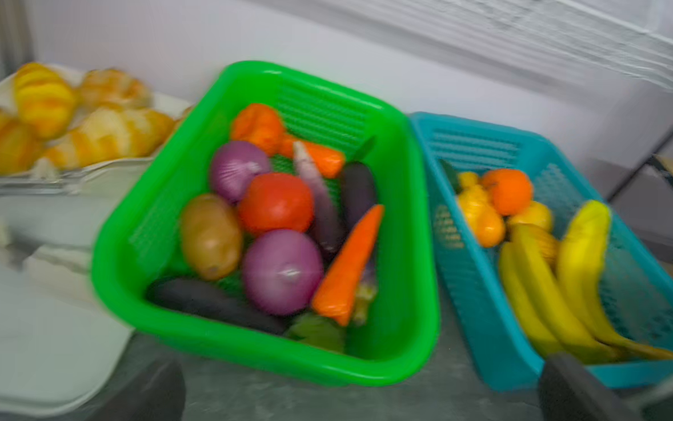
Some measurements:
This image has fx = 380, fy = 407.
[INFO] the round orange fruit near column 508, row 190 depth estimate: 52.2 centimeters
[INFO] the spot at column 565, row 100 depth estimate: 55.9 centimeters
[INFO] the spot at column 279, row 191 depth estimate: 39.6 centimeters
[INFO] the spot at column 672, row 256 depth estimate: 69.0 centimeters
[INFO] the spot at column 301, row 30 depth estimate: 49.6 centimeters
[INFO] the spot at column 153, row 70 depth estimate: 53.4 centimeters
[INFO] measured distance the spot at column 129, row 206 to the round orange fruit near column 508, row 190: 45.2 centimeters
